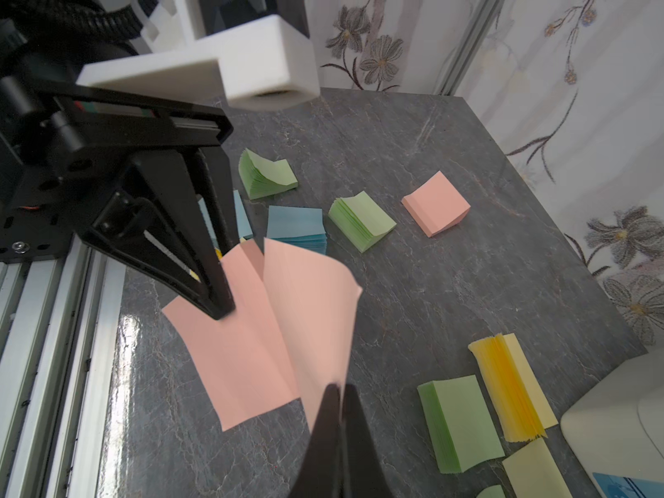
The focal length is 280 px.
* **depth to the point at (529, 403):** 32 centimeters
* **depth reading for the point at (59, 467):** 24 centimeters
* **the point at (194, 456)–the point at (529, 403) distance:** 35 centimeters
